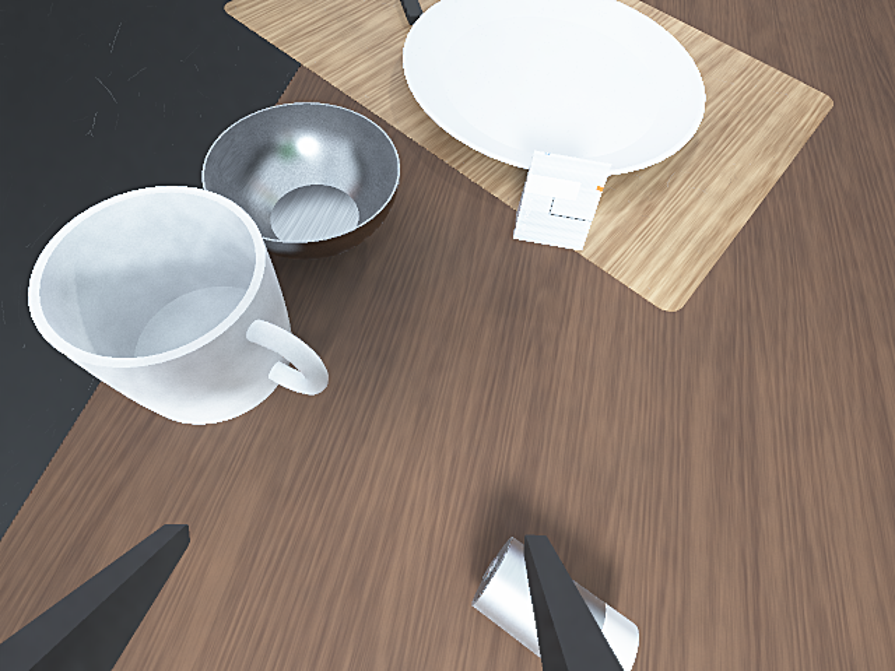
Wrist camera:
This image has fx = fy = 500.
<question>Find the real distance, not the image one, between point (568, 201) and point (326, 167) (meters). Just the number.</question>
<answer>0.160</answer>
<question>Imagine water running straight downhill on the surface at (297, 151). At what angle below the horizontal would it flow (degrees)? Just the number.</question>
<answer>51</answer>
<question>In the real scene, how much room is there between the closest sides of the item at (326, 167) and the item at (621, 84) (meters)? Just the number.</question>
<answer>0.057</answer>
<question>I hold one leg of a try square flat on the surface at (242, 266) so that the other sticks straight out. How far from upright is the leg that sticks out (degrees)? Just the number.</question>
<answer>87</answer>
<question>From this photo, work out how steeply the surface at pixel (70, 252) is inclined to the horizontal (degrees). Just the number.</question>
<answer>90</answer>
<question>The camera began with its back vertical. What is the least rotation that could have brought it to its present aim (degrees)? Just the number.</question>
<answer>62</answer>
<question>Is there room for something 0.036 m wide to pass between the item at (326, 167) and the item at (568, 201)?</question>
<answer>yes</answer>
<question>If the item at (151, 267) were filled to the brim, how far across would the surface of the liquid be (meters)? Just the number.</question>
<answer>0.083</answer>
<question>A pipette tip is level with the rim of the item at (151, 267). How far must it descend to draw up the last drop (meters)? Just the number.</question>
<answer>0.072</answer>
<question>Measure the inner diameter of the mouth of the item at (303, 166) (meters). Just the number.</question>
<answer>0.108</answer>
